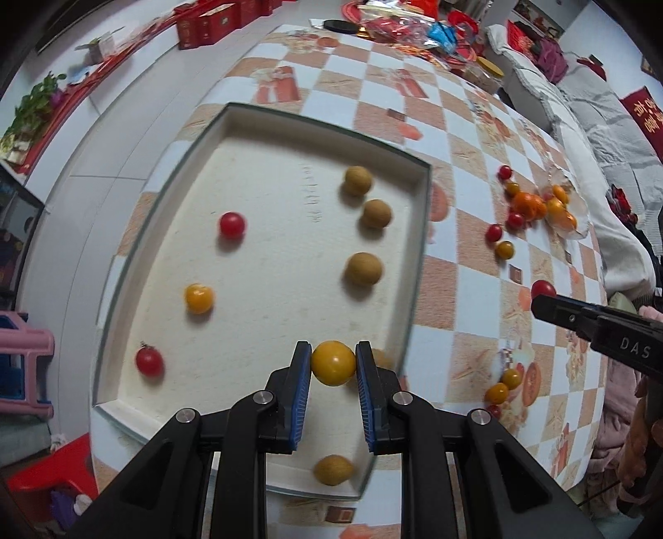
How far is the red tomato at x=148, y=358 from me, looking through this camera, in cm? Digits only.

13.8

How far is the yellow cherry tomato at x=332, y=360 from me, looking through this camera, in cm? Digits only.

10.8

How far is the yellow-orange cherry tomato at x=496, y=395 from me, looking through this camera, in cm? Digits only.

19.0

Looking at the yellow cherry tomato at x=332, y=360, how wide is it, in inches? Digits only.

0.8

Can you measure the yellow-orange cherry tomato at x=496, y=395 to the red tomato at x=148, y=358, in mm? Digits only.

292

